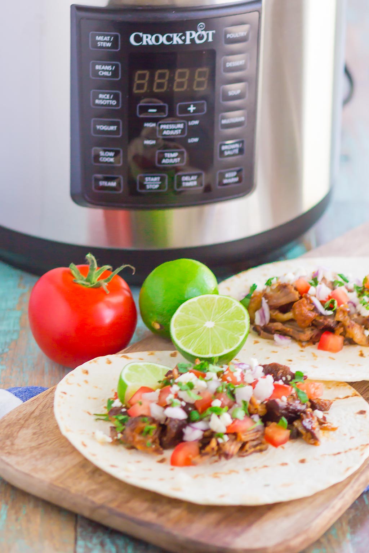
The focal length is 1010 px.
What distance separates the tomato stem from the camera (cm)? Round it.
67 cm
Checking: how far is the lime half at (209, 328) from the spot at (242, 372) (cm)? Round it.
5 cm
Say the depth of the whole lime. Answer in cm. Round it.
66 cm
what is distance between the pulled pork filling at (221, 411) and the red tomato at (80, 317)
Answer in cm. Round it.
13 cm
